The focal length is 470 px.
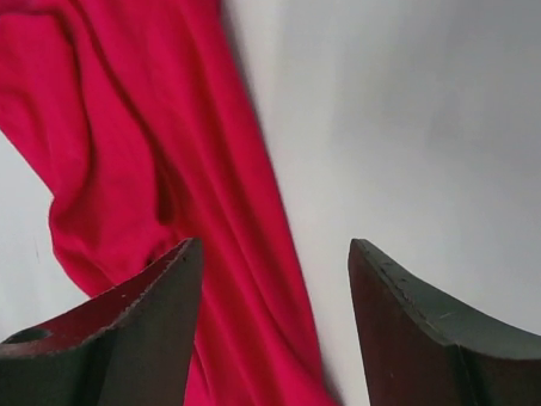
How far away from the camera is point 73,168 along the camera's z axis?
0.295 metres

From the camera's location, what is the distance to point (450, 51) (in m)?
0.162

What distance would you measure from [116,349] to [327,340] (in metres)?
0.182

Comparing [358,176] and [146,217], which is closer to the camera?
[358,176]

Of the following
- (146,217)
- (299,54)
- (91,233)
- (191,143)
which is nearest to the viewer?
(299,54)

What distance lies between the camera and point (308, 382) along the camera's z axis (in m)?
0.237

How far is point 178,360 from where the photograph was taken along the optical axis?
0.111 m

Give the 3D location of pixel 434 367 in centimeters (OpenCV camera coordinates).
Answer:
(2.3, 2.3, 6.7)

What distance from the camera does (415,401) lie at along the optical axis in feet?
0.252

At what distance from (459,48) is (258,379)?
0.607 ft

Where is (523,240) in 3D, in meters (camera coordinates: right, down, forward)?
(0.091, 0.014, 0.166)

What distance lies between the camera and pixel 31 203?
395 millimetres

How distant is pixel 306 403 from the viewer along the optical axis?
23.7 centimetres

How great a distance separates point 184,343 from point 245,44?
5.65 inches

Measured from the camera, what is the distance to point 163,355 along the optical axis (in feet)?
0.320

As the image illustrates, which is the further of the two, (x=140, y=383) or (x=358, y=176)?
(x=358, y=176)

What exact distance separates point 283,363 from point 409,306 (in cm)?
16.1

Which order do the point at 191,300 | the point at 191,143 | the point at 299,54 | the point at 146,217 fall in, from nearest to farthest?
the point at 191,300, the point at 299,54, the point at 191,143, the point at 146,217

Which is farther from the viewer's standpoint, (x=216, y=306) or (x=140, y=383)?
(x=216, y=306)

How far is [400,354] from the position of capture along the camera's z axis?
8.5 centimetres

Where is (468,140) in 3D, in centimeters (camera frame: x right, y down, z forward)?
(7.2, -2.3, 16.7)

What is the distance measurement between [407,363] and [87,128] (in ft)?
0.828

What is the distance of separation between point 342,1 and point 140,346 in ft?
0.494
